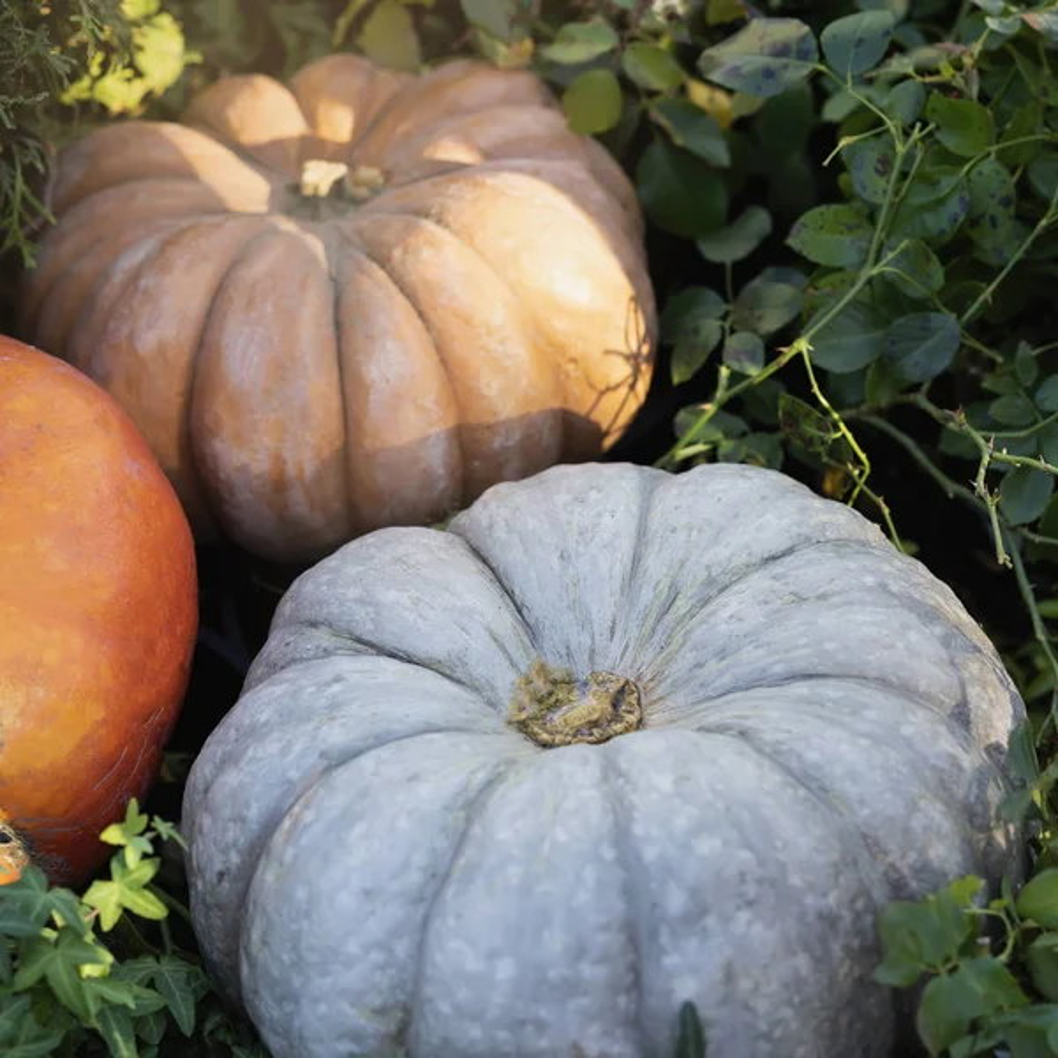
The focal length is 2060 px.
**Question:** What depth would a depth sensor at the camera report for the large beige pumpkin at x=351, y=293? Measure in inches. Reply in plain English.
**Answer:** Its depth is about 37.5 inches.

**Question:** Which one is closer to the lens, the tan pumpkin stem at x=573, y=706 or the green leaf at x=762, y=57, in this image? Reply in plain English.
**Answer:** The tan pumpkin stem, by the look of it.

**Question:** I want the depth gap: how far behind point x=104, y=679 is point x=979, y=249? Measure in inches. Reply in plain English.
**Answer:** My estimate is 5.1 inches.

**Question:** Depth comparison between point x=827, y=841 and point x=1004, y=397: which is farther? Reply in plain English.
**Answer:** The farther one is point x=1004, y=397.

